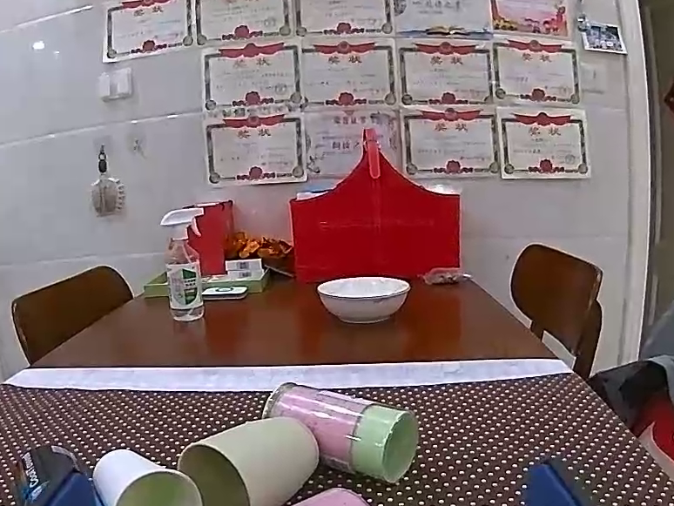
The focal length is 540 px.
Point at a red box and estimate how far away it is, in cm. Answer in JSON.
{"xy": [374, 232], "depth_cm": 128.9}
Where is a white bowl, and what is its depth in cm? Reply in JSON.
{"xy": [364, 300], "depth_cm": 92.5}
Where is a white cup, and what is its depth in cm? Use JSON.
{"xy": [146, 502], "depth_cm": 38.5}
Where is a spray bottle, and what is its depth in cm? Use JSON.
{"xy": [185, 267], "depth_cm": 102.4}
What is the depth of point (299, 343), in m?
0.876
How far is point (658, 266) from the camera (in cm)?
220.5
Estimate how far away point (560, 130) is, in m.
1.370
